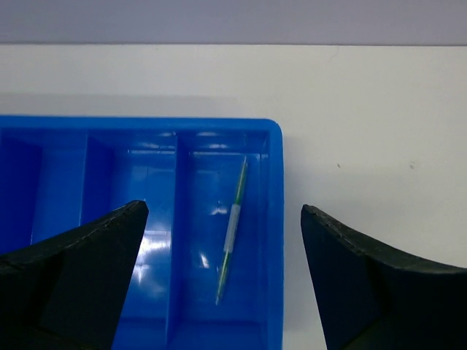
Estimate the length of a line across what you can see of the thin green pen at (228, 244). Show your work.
Real size ≈ 15.7 cm
Edge pixels: (217, 304), (245, 157)
Size in pixels = √((245 - 217)² + (304 - 157)²) = 150 px
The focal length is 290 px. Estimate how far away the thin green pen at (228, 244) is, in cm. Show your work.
Distance = focal length · real size / size in pixels = 290 · 15.7 / 150 = 30.4 cm
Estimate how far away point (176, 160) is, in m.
0.264
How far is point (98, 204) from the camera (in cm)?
28.1
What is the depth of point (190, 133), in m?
0.251
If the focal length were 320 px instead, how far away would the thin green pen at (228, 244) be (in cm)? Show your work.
Distance = focal length · real size / size in pixels = 320 · 15.7 / 150 = 33.5 cm
